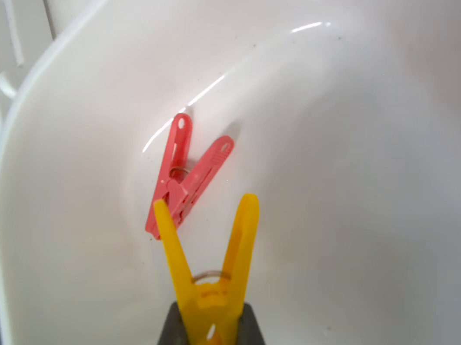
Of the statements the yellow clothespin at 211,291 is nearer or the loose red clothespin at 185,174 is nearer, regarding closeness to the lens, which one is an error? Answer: the loose red clothespin is nearer
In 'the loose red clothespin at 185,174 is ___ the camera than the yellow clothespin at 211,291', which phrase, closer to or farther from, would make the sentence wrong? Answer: closer to
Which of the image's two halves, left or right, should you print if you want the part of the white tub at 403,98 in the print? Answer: right
